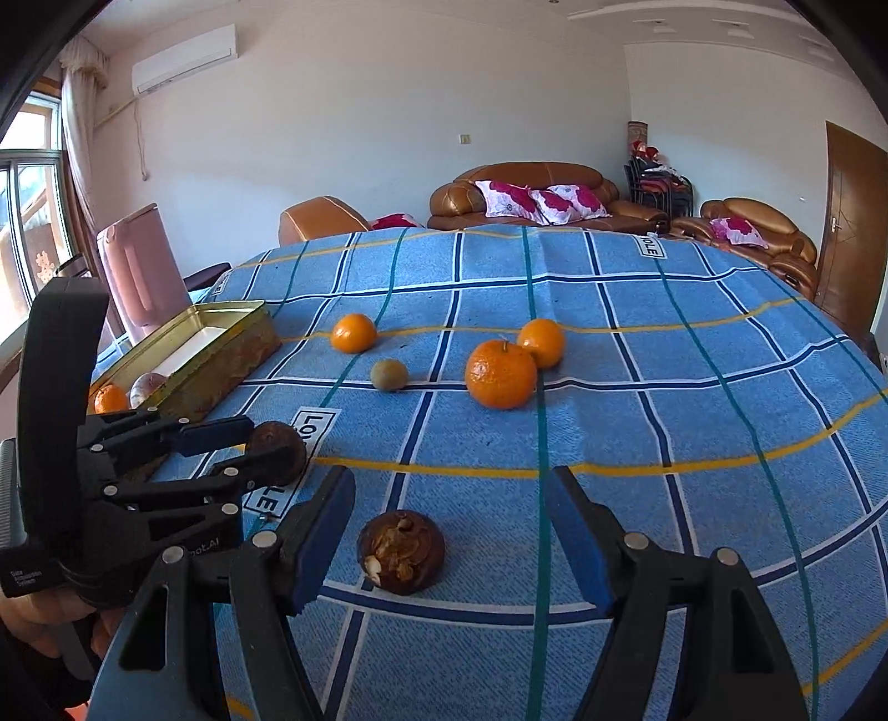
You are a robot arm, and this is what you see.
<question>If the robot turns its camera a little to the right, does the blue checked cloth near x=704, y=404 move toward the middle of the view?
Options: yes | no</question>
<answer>yes</answer>
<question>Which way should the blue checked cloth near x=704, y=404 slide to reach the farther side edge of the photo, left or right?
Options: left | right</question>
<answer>left</answer>
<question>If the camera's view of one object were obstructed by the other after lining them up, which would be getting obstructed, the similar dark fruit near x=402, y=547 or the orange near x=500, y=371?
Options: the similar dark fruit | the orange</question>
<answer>the orange</answer>
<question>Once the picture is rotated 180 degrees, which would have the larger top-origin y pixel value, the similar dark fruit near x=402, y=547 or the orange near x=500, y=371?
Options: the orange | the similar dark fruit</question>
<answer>the orange</answer>
